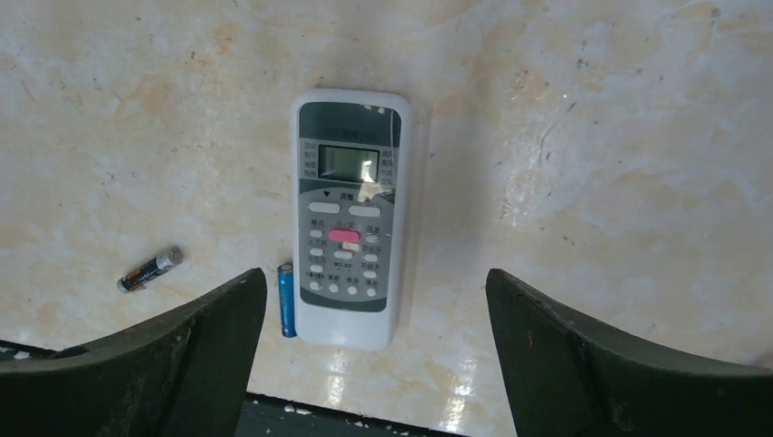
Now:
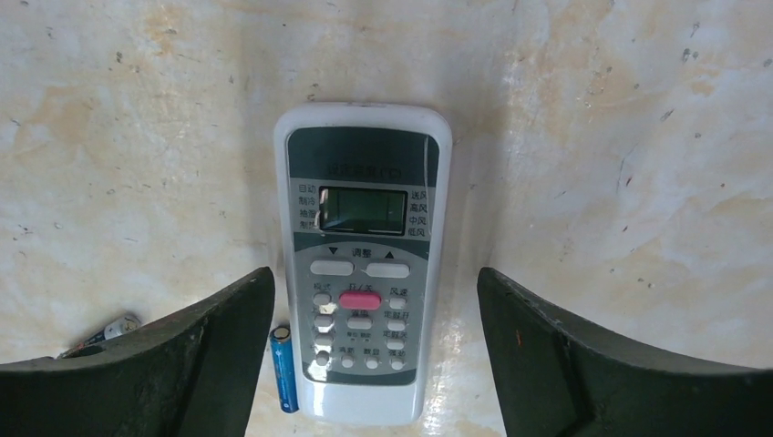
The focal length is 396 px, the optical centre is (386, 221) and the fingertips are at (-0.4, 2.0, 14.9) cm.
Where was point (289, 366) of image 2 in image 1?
[290, 293]
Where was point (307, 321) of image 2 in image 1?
[305, 252]
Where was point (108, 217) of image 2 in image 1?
[170, 169]
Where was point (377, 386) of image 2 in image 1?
[356, 312]
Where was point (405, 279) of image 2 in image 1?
[377, 219]
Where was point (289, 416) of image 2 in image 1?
[288, 344]
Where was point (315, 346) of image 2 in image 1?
[310, 273]
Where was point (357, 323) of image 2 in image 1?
[341, 253]
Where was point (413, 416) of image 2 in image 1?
[385, 343]
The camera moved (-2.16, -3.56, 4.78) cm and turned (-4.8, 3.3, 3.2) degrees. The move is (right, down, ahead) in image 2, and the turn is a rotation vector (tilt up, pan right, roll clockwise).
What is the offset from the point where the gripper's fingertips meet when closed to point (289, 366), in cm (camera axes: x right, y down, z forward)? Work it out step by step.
In image 1: (290, 293)
Lens distortion: small
Without the rotation = (290, 293) rotated by (4.8, -3.3, -3.2) degrees = (270, 266)
Parallax in y = 266 − 366 = -100 px
Pixels from centre = 266 − 221 = 45 px
Depth = (focal length × move down − pixels from centre × move ahead) ÷ parallax = (396 × (-3.56) − 45 × 4.78) ÷ (-100) = (-1409.76 − 215.1) ÷ (-100) = -1624.86 ÷ (-100) = 16.2 cm
Right of the camera = (x − centre x) × depth ÷ focal length = (289 − 386) × 16.2 ÷ 396 = -4.0 cm
Down from the camera = (y − centre y) × depth ÷ focal length = (366 − 221) × 16.2 ÷ 396 = 5.9 cm
From the fingertips = (right, down, depth) − fingertips = (-4.0, 5.9, 16.2) − (-0.4, 2.0, 14.9) = (-3.6, 3.9, 1.3) cm
Between the fingers? no
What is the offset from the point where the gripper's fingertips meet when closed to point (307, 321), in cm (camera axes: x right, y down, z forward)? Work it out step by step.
In image 1: (305, 252)
Lens distortion: small
Without the rotation = (305, 252) rotated by (4.8, -3.3, -3.2) degrees = (282, 224)
Parallax in y = 224 − 321 = -97 px
Pixels from centre = 224 − 221 = 3 px
Depth = (focal length × move down − pixels from centre × move ahead) ÷ parallax = (396 × (-3.56) − 3 × 4.78) ÷ (-97) = (-1409.76 − 14.34) ÷ (-97) = -1424.1 ÷ (-97) = 14.7 cm
Right of the camera = (x − centre x) × depth ÷ focal length = (307 − 386) × 14.7 ÷ 396 = -2.9 cm
Down from the camera = (y − centre y) × depth ÷ focal length = (321 − 221) × 14.7 ÷ 396 = 3.7 cm
From the fingertips = (right, down, depth) − fingertips = (-2.9, 3.7, 14.7) − (-0.4, 2.0, 14.9) = (-2.5, 1.7, -0.2) cm
Between the fingers? maybe
